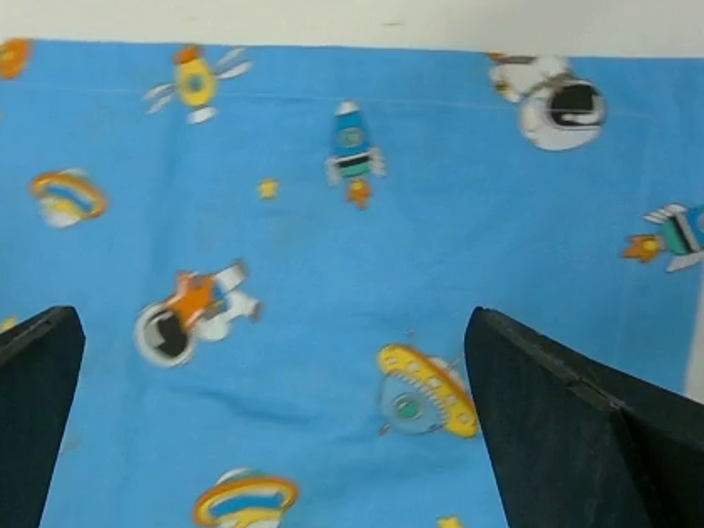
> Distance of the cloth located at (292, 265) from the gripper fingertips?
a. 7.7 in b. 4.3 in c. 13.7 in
a
